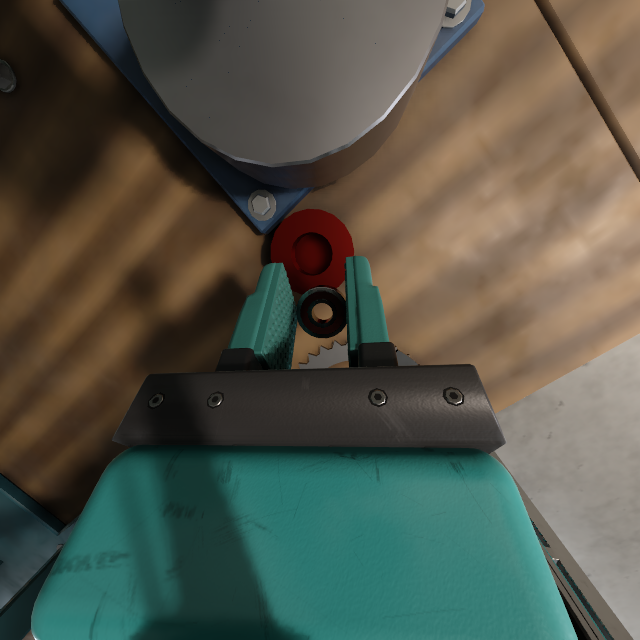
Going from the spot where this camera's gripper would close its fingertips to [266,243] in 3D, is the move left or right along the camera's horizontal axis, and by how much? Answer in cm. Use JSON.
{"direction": "left", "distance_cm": 4.2}

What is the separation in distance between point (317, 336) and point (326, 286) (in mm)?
29

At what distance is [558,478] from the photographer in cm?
121.6

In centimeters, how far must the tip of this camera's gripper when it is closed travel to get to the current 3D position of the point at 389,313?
8.9

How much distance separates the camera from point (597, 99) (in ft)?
0.495

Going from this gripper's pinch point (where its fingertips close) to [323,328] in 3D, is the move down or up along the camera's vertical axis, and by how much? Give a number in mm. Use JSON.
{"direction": "down", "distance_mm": 21}

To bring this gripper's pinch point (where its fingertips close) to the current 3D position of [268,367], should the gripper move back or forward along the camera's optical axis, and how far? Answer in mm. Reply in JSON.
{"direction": "back", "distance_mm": 39}

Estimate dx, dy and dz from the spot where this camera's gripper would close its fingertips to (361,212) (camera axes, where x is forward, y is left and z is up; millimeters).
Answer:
(50, -31, 62)

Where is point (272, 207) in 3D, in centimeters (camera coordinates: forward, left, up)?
(17.3, 3.3, 7.9)

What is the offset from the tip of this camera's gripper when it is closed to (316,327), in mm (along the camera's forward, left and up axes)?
(11, 2, -21)

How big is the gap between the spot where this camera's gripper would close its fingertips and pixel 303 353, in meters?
0.098

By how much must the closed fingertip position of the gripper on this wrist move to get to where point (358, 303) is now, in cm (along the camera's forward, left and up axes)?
(-3.8, -1.5, -1.0)

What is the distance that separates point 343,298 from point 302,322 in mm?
27

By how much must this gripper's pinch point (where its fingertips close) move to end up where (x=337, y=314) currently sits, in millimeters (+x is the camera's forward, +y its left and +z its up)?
(7, -10, -13)

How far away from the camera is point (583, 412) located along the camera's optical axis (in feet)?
3.649

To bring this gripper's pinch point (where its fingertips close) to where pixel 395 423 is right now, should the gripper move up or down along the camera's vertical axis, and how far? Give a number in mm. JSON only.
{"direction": "down", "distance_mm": 40}

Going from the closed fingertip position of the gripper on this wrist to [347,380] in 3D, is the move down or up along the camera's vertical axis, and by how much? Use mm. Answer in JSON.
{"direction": "down", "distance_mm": 33}

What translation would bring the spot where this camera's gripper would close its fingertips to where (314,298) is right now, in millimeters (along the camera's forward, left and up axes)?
(7, 3, -5)

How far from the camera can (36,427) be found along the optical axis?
273mm

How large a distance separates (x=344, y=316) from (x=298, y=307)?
2.6cm
